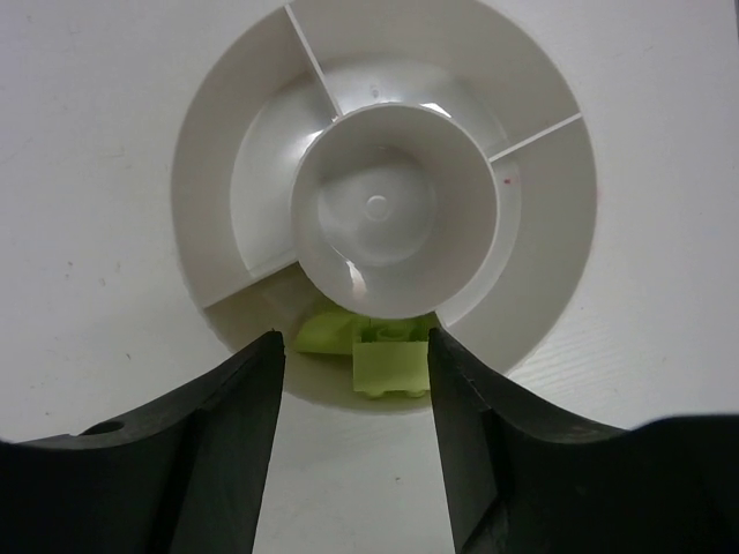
Find which of the point at x=375, y=419 and the point at x=491, y=297 lies farther from the camera. Answer: the point at x=375, y=419
I want to know how far the point at x=284, y=39 is from the point at x=274, y=174. Measure in m. Round it. Answer: approximately 0.09 m
Hey, which is nearer the camera, the point at x=319, y=421 or the point at x=274, y=174? Answer: the point at x=274, y=174
What distance separates the point at x=551, y=343 from the camera in m? Round it. Answer: approximately 0.27 m
From where the camera sits, does the point at x=225, y=126 lie nearer than the point at x=284, y=39? Reply YES or NO. Answer: NO
